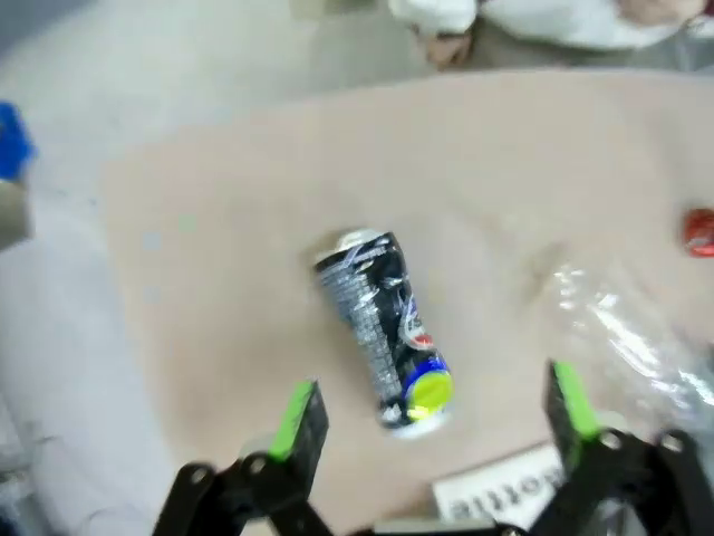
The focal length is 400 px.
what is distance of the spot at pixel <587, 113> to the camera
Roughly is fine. 31cm
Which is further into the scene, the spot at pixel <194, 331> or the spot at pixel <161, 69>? the spot at pixel <161, 69>
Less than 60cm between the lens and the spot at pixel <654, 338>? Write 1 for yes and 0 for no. 1
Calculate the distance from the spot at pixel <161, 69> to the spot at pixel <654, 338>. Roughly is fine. 138cm
